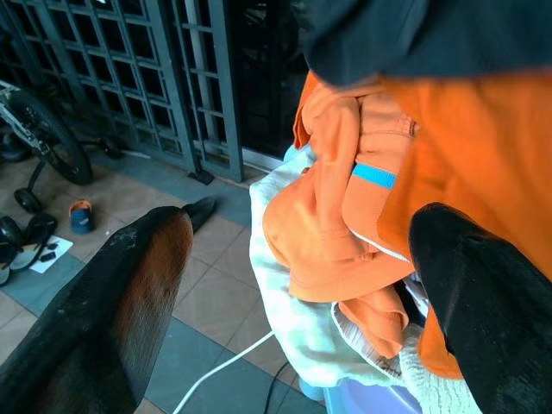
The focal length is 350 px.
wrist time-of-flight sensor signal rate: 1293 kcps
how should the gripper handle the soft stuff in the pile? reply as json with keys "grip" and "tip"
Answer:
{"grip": "pinch a fold of fabric gently but firmly", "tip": "lift slowly so other pieces don't get dragged along"}
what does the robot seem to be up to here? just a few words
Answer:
picking up or sorting laundry
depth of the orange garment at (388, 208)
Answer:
171 millimetres
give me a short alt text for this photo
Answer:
a gripper hovers over a heap of clothes on a tiled floor near a metal grille gate.
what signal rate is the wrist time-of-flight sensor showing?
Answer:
it's showing a signal rate of 1293 kcps.
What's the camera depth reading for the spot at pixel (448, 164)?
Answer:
160 millimetres
